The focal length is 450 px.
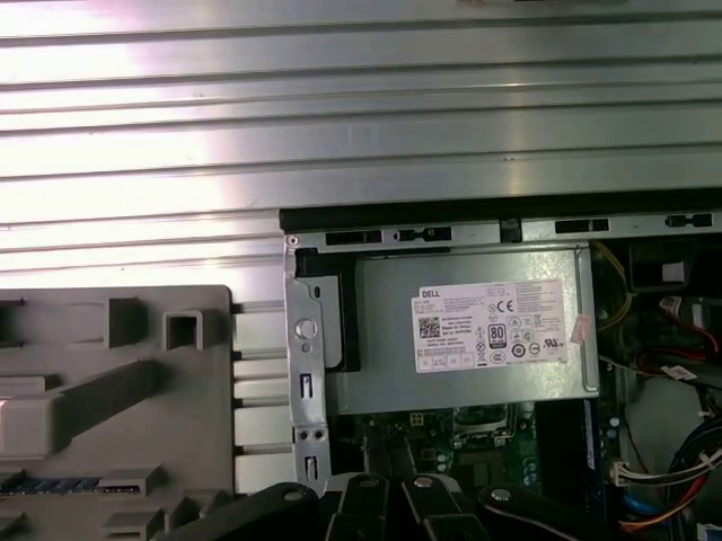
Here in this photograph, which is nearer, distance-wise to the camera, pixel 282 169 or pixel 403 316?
pixel 403 316

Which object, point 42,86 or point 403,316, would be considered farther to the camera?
point 42,86

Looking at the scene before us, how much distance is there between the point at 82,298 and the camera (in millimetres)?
367

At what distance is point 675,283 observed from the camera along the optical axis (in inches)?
9.12

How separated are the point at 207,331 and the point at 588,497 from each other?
328 millimetres

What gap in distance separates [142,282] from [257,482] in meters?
0.20

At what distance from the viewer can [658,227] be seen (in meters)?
0.22

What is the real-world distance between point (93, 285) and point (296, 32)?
0.28 metres

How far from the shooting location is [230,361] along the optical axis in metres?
0.37

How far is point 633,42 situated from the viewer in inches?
15.57

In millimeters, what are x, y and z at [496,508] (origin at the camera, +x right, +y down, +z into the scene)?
(31, 53, 100)

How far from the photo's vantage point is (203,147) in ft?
1.25

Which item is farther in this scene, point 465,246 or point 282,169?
point 282,169

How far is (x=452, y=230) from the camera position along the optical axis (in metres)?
0.21

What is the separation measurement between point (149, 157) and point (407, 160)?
222 millimetres

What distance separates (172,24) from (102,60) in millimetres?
68

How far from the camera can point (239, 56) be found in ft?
1.26

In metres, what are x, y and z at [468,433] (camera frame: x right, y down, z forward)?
(0.086, 0.127, 0.358)

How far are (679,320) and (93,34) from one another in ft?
1.71

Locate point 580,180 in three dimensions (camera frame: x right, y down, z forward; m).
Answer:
(0.193, -0.084, 0.390)

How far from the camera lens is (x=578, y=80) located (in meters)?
0.39
